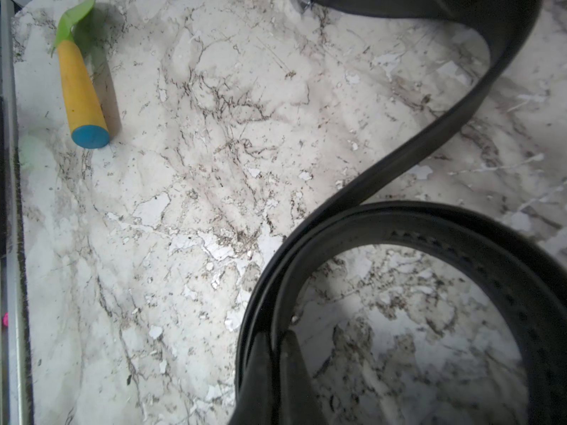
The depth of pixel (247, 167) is 156 mm.
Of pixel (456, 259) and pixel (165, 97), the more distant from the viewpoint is pixel (165, 97).
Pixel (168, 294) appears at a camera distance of 144 mm.
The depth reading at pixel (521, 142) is 124 mm.
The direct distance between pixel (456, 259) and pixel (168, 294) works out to 156 mm.
